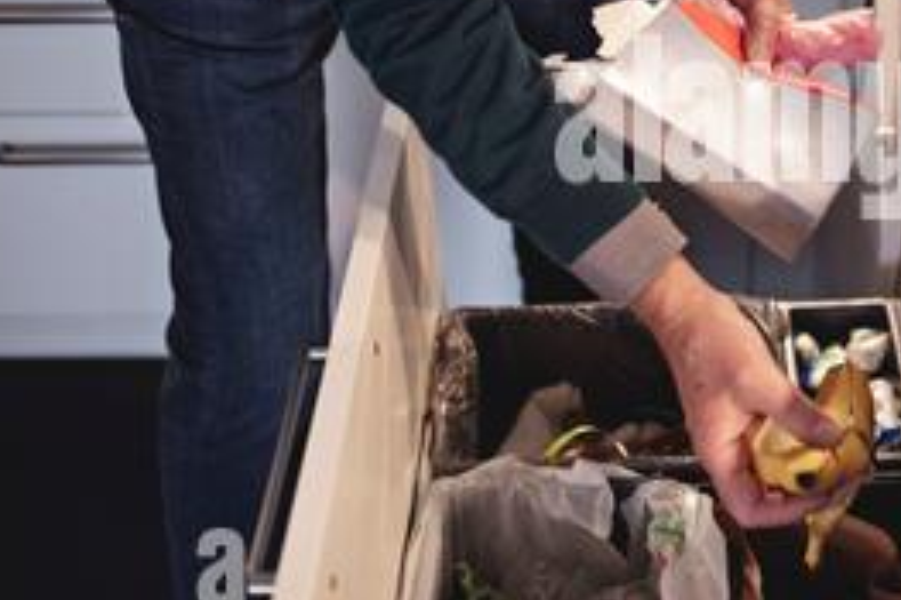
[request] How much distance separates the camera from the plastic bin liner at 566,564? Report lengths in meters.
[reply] approx. 1.72 metres
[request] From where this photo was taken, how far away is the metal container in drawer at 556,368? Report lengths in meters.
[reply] approx. 1.96 metres
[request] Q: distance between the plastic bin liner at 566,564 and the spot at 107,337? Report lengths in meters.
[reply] approx. 1.01 metres
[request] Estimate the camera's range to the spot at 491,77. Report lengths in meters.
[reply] approx. 1.59 metres
